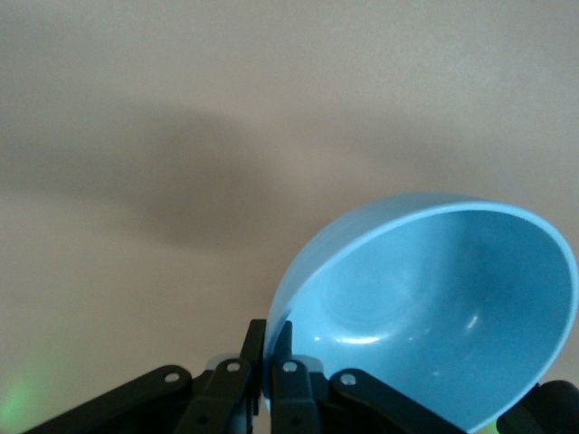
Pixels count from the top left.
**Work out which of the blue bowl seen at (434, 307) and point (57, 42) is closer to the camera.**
The blue bowl seen at (434, 307)

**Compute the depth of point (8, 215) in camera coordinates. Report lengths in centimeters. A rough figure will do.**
About 34 cm

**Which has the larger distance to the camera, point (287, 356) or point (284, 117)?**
Point (284, 117)

